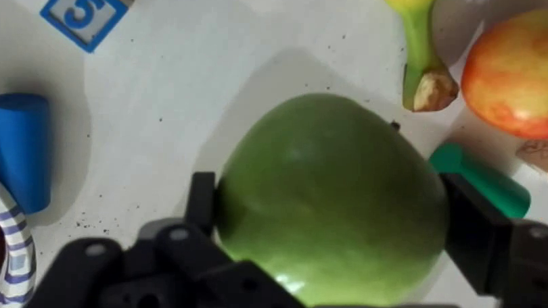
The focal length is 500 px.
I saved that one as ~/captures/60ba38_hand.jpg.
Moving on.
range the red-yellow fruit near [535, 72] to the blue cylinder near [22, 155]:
10.1 inches
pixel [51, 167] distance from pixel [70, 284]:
8.0 inches
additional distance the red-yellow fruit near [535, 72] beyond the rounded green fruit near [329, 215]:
4.2 inches
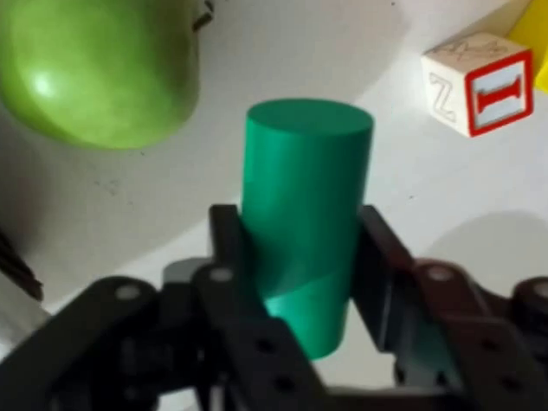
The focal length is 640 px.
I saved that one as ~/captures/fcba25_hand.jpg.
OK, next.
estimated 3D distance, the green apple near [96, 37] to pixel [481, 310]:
5.0 inches
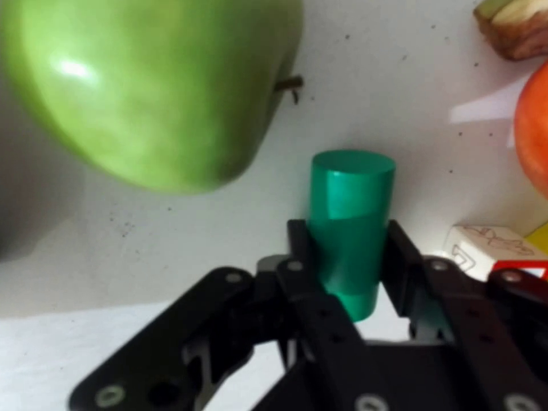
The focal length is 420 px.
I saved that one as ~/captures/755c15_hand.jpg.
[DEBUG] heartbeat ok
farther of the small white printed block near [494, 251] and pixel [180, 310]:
The small white printed block near [494, 251]
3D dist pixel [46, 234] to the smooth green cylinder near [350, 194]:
4.6 inches
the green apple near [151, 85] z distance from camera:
3.8 inches
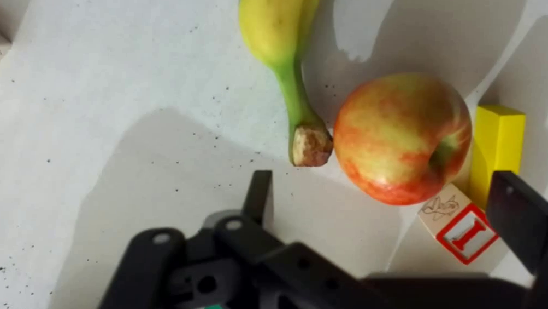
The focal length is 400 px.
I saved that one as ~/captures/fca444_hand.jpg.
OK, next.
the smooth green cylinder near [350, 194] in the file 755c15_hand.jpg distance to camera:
5.5 inches
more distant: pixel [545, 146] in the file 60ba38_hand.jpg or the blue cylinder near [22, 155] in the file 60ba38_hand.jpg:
Pixel [545, 146] in the file 60ba38_hand.jpg
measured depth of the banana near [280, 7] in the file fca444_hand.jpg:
7.4 inches
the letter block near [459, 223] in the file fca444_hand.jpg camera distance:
8.8 inches
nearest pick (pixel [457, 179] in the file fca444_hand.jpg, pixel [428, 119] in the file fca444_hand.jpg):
Pixel [428, 119] in the file fca444_hand.jpg
